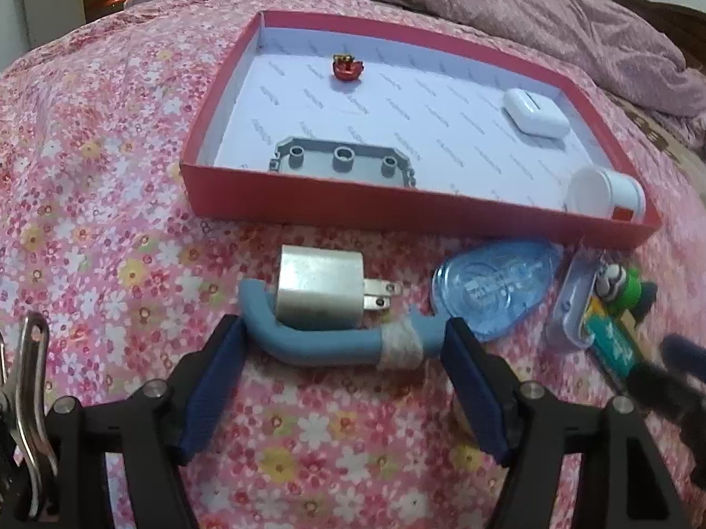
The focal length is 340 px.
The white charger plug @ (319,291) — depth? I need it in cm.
Maybe 10.7 cm.
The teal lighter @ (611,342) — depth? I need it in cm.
Maybe 12.3 cm.
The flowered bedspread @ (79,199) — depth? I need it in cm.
Maybe 13.6 cm.
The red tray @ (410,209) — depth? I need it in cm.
Maybe 13.5 cm.
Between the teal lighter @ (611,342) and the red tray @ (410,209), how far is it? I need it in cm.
I'd say 12.7 cm.
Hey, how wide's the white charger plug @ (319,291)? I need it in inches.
I'd say 1.1 in.
